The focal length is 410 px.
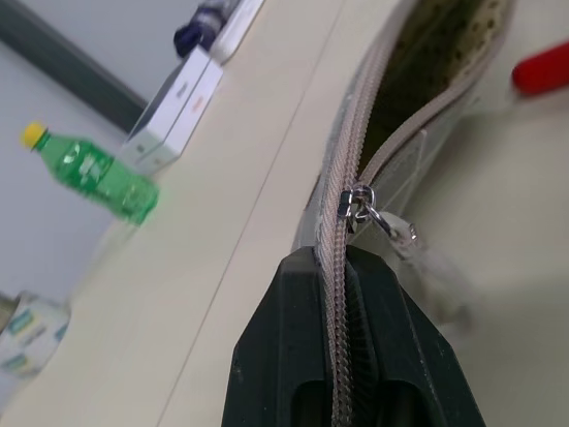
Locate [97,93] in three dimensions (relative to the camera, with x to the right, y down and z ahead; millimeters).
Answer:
(-398, -255, 875)

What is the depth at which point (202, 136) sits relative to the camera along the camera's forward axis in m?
0.514

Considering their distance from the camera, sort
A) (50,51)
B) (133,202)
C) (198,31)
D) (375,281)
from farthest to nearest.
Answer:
1. (50,51)
2. (198,31)
3. (133,202)
4. (375,281)

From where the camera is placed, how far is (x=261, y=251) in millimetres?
272

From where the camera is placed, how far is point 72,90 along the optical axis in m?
0.865

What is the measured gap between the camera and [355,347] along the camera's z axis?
0.222ft

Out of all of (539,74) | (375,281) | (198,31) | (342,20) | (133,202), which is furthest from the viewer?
(198,31)

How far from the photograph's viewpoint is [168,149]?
20.96 inches

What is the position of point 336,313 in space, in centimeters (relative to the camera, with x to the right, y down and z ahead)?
(0.9, 1.8, 7.4)

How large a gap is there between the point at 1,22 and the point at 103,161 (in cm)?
54.8

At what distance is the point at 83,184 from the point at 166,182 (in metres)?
0.098

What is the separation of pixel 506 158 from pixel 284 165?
6.92 inches

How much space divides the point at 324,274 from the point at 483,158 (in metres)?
0.128

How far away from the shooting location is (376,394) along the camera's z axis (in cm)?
6.0

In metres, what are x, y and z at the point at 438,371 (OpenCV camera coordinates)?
(0.023, 0.024, 0.061)

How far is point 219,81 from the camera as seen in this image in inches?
23.82

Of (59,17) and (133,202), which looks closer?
(133,202)

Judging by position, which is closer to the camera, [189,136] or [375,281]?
[375,281]

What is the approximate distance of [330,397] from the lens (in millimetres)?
59

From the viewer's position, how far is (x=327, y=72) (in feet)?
1.148

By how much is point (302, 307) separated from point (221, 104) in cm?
49.5

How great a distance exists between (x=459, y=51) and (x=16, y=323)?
0.507m

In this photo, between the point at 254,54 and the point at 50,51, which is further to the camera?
the point at 50,51
